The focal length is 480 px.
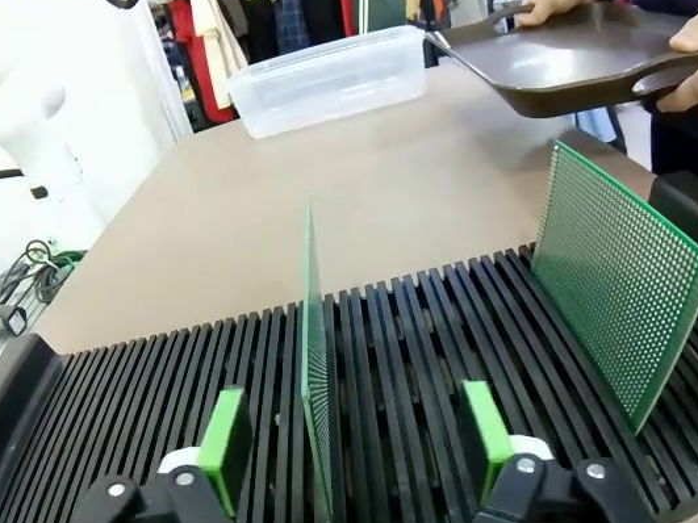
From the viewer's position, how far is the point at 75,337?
0.343 metres

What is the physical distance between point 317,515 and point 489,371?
0.315ft

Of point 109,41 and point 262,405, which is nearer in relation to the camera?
point 262,405

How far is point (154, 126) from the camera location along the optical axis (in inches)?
72.63

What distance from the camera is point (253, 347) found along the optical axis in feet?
0.840

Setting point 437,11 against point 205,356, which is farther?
point 437,11

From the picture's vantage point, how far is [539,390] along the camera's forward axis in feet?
0.599

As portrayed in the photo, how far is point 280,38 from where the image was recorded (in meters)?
1.710

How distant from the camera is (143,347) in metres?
0.282

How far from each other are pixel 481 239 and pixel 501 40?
0.377m

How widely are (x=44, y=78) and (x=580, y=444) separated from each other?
3.304 feet

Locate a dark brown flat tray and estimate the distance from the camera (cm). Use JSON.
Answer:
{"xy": [575, 54], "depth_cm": 42.7}

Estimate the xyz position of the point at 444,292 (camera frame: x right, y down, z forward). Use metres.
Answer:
(0.052, 0.017, 0.255)

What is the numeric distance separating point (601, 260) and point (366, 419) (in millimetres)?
121

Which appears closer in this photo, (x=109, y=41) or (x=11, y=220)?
(x=11, y=220)

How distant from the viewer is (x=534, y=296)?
0.235 m

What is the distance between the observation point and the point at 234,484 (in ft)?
0.374

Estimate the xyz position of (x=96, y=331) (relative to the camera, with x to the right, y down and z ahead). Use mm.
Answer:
(-203, 56, 342)
